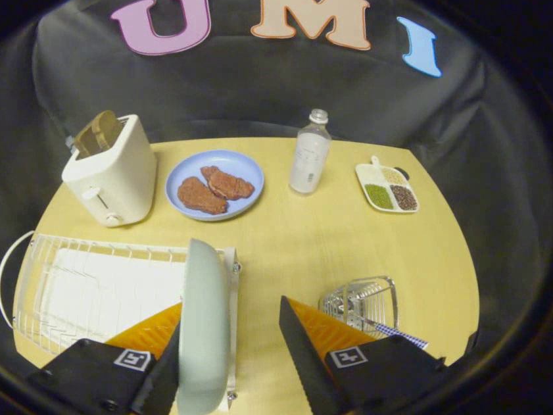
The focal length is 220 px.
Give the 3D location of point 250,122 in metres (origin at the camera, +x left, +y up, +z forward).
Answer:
(0.084, 0.350, 0.715)

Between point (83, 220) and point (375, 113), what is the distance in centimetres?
94.0

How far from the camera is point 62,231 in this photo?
0.997ft

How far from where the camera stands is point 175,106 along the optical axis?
0.63 metres

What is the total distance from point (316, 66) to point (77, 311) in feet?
3.00

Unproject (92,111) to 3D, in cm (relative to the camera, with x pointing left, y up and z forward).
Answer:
(68.9, 45.7, 52.4)

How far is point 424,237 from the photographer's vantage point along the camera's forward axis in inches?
16.73

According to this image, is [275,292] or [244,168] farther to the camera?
[244,168]

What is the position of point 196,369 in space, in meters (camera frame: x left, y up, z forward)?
(0.032, -0.084, 0.065)

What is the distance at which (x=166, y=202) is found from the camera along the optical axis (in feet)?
1.33

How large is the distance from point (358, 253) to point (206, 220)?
11.33 inches

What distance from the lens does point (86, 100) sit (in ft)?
1.54

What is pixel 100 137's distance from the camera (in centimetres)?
29.1

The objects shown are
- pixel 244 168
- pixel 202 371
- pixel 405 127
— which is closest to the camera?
pixel 202 371

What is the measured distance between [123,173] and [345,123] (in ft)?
2.33

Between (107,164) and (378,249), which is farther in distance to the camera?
(378,249)

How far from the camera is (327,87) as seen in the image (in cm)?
59.4

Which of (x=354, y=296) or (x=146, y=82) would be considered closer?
(x=354, y=296)

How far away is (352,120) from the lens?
2.250 ft

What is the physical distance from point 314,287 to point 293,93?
0.65 meters

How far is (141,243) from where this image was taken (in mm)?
331

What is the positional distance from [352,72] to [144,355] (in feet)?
2.64

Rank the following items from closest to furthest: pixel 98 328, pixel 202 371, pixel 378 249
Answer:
pixel 202 371, pixel 98 328, pixel 378 249
